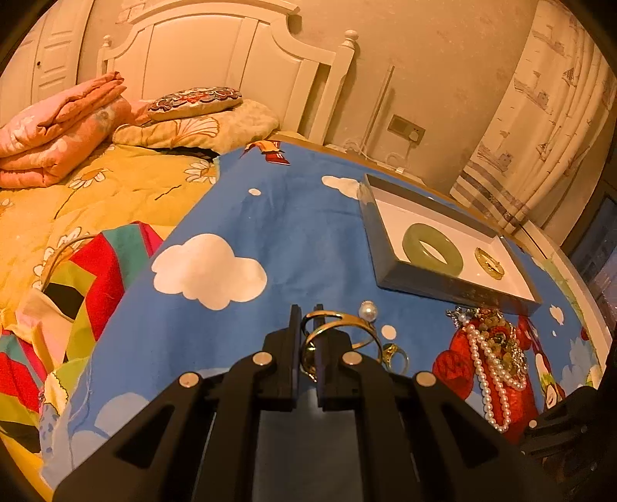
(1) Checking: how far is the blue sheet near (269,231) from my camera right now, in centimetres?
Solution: 20.0cm
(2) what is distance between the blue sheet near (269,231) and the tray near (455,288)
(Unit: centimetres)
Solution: 17.7cm
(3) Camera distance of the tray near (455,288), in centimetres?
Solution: 18.8cm
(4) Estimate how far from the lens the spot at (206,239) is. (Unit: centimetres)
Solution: 16.7cm
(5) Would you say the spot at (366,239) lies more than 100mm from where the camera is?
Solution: yes
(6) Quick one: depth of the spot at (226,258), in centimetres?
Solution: 16.4cm
